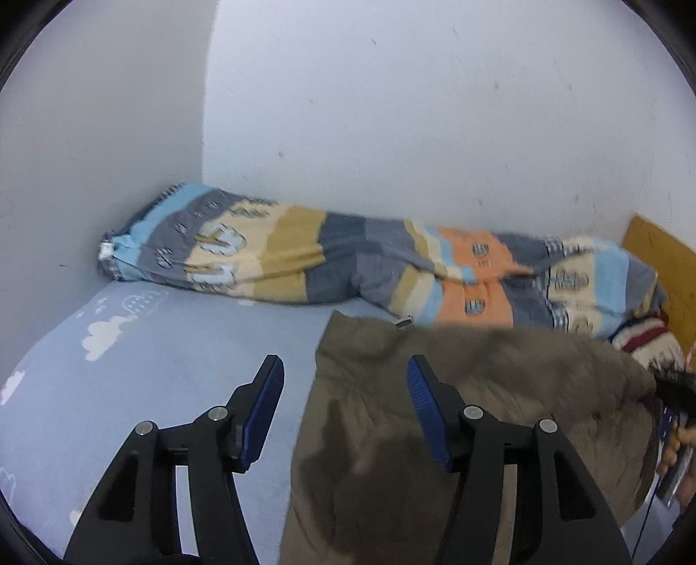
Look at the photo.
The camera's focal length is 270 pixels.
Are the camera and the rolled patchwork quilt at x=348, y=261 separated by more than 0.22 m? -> Yes
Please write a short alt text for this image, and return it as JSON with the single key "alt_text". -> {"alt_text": "Black gripper fingers over a bed with a brown garment and a bundled colourful blanket against a pale wall"}
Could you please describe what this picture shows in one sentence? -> A view past two black gripper fingers with blue inner pads shows a brown garment lying on a light blue bed sheet, with a colourful patterned blanket bundled along the wall and a hand partly visible at the right edge.
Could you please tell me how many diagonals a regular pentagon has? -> A regular pentagon has five diagonals.
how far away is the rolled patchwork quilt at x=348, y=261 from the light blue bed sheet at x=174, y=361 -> ~0.354 m
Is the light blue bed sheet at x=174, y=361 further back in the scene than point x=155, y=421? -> Yes
